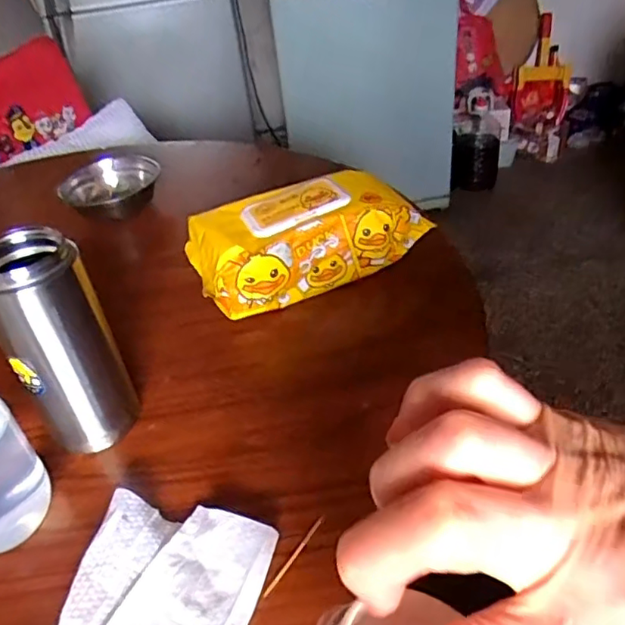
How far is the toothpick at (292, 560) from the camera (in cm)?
35.1
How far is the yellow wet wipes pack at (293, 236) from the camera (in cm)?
56.9
